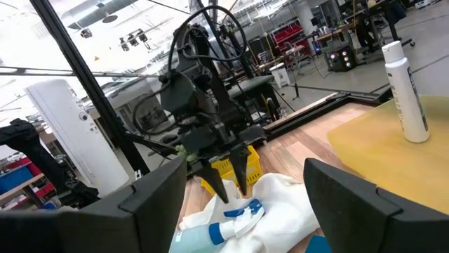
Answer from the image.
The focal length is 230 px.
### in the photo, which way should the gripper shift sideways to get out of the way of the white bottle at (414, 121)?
left

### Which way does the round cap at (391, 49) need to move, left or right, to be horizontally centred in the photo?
left

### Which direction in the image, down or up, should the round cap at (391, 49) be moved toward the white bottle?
down

